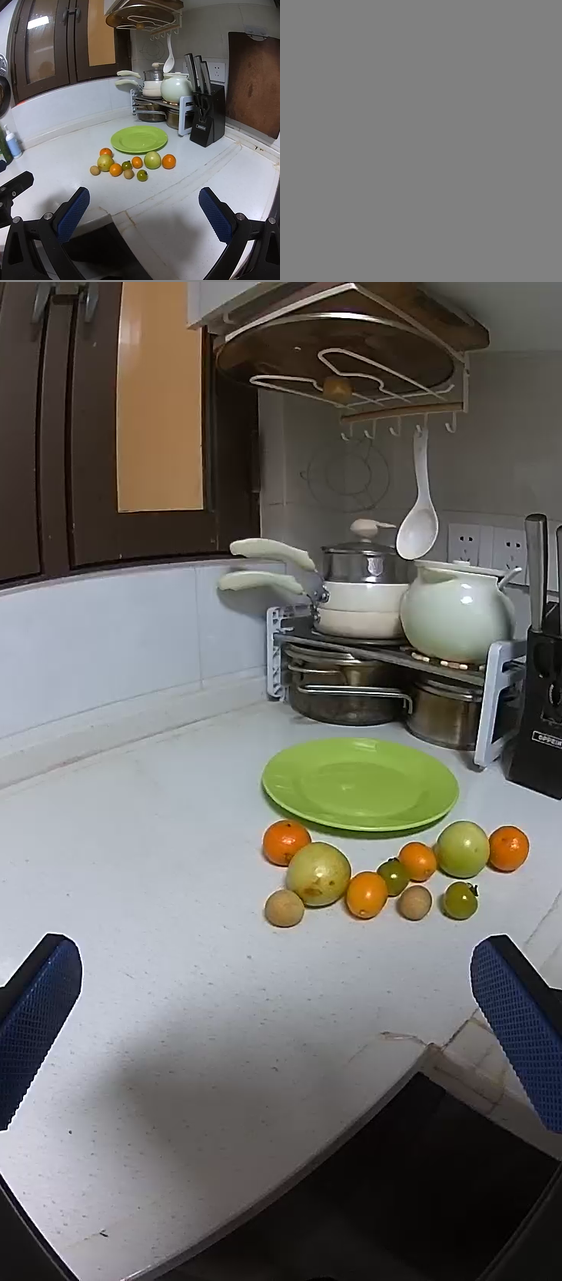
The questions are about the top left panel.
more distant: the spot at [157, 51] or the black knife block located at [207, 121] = the spot at [157, 51]
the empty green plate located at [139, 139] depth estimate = 535 mm
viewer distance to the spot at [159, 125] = 674 mm
